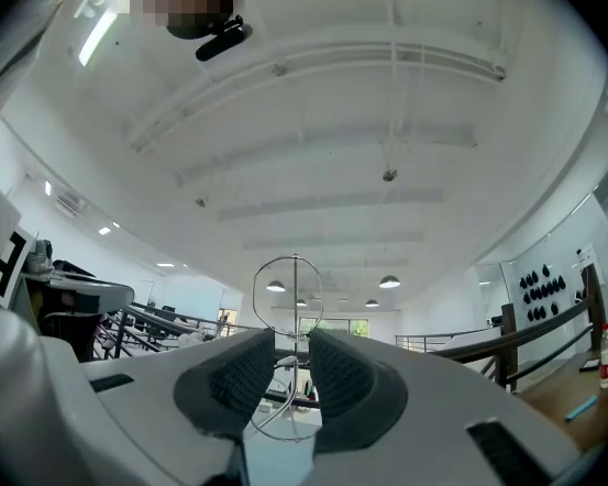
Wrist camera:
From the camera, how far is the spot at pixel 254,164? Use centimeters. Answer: 257.0
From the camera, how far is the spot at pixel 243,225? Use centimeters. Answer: 430.2
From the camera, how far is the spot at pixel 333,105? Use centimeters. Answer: 179.3
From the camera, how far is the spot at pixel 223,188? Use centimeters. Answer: 316.5
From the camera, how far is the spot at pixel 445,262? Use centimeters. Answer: 317.5
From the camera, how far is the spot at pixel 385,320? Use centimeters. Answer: 576.2
